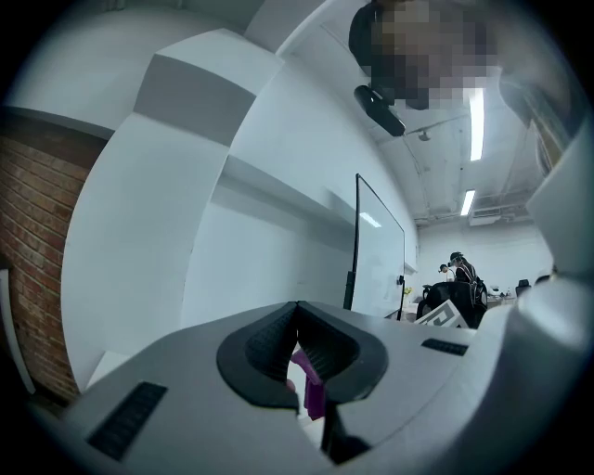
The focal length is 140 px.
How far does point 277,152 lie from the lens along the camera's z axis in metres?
0.592

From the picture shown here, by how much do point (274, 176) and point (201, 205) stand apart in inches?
12.43

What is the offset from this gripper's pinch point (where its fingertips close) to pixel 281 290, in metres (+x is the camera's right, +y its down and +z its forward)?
(-0.084, 0.244, 0.603)

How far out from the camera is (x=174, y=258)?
30.7 centimetres

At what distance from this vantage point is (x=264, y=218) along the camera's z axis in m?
0.686

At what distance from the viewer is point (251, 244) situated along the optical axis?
0.638m

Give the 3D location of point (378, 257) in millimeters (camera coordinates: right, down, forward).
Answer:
(531, 145, 825)

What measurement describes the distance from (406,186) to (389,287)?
8.600ft

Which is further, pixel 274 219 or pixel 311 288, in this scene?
pixel 311 288

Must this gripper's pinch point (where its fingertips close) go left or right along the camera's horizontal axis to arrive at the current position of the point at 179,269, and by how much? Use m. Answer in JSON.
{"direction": "left", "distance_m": 0.324}

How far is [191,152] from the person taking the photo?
1.126 feet

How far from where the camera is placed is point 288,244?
761 mm

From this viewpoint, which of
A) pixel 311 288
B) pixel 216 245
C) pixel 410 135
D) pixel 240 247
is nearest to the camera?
pixel 216 245

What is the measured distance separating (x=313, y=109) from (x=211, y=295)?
53.13 inches

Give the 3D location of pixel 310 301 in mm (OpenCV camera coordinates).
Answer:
(91, 414, 827)

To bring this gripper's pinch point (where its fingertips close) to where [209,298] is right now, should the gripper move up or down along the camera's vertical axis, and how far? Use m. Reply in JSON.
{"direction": "down", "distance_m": 0.209}

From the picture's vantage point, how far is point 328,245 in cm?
96.2

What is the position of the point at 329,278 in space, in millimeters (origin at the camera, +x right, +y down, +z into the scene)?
(232, 308, 946)

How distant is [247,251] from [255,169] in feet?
1.186

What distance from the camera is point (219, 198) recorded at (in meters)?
0.560

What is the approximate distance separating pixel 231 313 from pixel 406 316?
1.950 meters

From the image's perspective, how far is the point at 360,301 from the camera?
0.647 m

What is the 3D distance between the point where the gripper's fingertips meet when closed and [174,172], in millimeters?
480

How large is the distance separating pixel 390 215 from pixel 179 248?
140.1 centimetres

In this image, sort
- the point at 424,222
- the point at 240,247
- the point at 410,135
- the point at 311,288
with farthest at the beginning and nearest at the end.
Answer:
1. the point at 424,222
2. the point at 410,135
3. the point at 311,288
4. the point at 240,247

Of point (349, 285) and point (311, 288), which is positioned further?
point (311, 288)

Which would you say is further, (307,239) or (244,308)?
(307,239)
